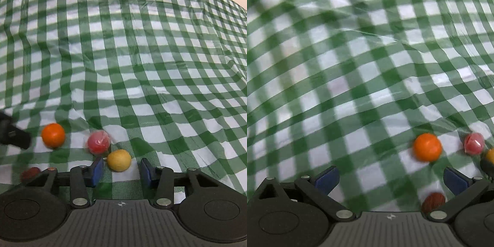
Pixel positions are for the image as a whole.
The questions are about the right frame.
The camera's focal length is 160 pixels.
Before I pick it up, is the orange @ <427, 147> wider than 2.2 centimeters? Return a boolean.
True
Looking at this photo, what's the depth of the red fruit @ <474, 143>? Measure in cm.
~19.5 centimeters
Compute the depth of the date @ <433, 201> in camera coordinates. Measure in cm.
~16.6 centimeters
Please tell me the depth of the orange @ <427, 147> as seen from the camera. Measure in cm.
~18.9 centimeters
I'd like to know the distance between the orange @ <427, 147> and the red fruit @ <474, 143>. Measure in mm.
~68 millimeters
